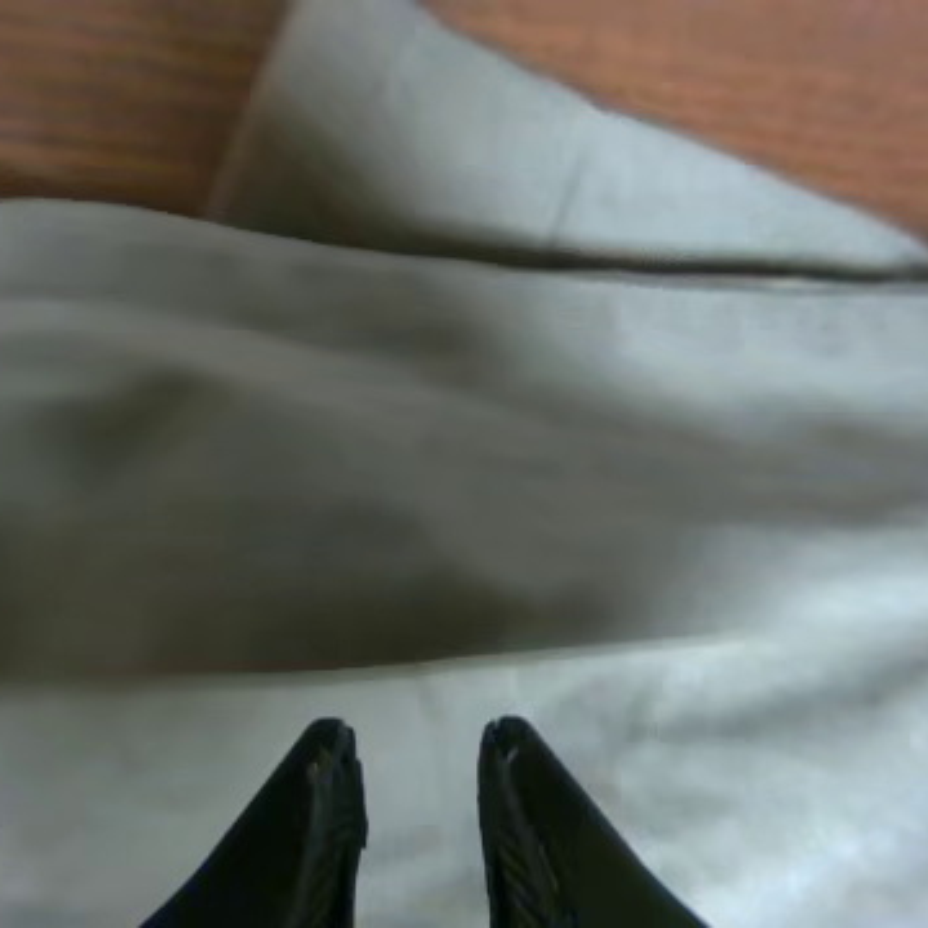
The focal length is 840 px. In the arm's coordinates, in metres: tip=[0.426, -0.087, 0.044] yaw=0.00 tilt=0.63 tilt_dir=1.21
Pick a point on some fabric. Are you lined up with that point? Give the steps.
Fabric: at (50, 442)
Going straight down, the gripper lands at: (338, 694)
Gap right in the image ≈ -0.050 m
Gap up in the image ≈ 0.042 m
Image right, in the arm's axes = (cos(yaw), sin(yaw)) = (cos(0.00), sin(0.00)) = (1.000, 0.000)
Image up, in the arm's axes = (-sin(yaw), cos(yaw)) = (0.000, 1.000)
Move = gap right × image right + gap up × image up = -0.050 × (1.000, 0.000) + 0.042 × (0.000, 1.000) = (-0.050, 0.042) m
Goal = tip + move = (0.426, -0.087) + (-0.050, 0.042) = (0.376, -0.045) m
Length of the move = √((-0.050)² + 0.042²) = 0.065 m
Lined up (within 0.02 m)? 0.065 ≥ 0.02, so no
